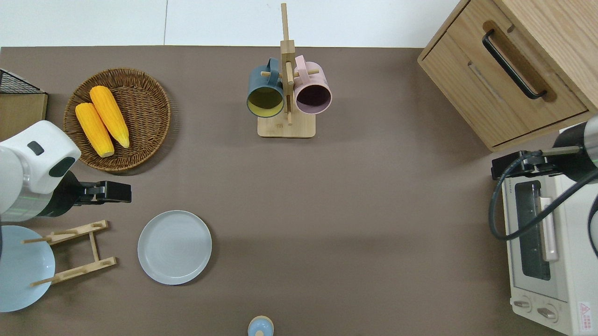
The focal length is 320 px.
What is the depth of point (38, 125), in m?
0.413
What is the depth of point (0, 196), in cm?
35.3
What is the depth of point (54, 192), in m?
0.431
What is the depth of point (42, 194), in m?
0.403
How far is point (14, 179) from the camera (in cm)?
36.4
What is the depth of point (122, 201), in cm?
56.1
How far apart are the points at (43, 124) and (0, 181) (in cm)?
9.5
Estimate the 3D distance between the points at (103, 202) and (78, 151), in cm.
13.3
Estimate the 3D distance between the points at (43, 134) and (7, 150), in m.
0.043
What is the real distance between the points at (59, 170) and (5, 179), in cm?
5.7
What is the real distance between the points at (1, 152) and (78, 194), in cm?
12.2
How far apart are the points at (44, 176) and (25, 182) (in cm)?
2.0
